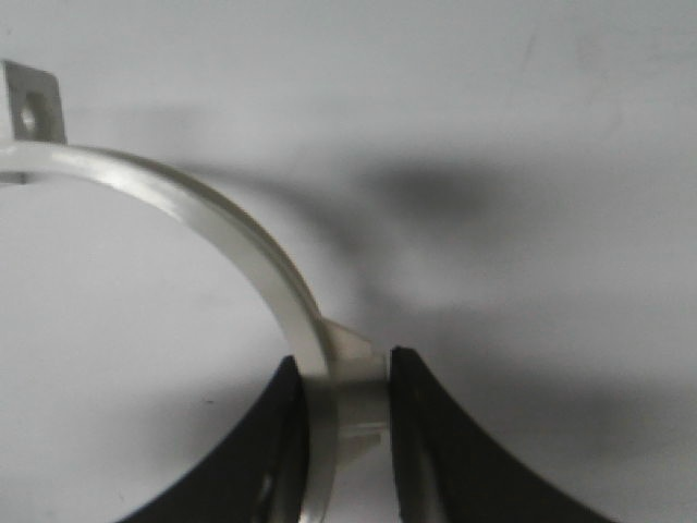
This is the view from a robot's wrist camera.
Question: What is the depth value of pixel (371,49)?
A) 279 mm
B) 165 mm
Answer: B

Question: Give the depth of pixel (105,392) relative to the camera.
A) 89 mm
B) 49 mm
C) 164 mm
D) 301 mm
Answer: C

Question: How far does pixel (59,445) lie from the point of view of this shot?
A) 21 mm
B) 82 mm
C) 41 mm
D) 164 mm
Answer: D

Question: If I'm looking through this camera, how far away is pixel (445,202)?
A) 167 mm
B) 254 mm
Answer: A

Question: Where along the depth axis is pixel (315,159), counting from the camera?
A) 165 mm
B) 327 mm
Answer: A

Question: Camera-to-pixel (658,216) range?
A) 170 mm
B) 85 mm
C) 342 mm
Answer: A

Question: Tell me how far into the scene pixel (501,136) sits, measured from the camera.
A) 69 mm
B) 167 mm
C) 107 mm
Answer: B

